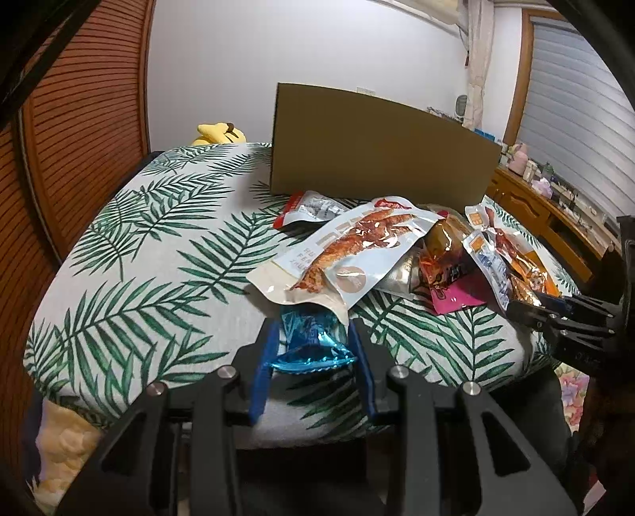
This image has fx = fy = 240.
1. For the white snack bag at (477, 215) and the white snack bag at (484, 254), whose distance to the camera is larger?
The white snack bag at (477, 215)
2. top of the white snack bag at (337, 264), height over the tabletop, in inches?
Approx. 1.3 inches
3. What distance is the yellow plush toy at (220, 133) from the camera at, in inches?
Approx. 32.4 inches
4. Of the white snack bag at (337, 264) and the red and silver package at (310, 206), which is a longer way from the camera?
The red and silver package
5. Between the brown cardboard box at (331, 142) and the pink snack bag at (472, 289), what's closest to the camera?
The pink snack bag
